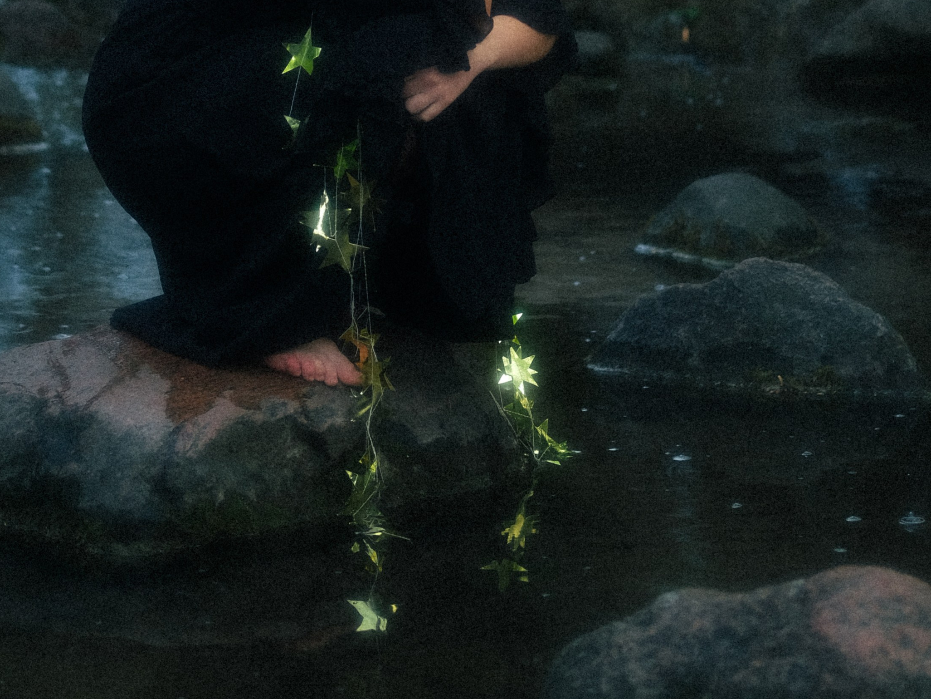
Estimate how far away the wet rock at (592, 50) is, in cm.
600.0
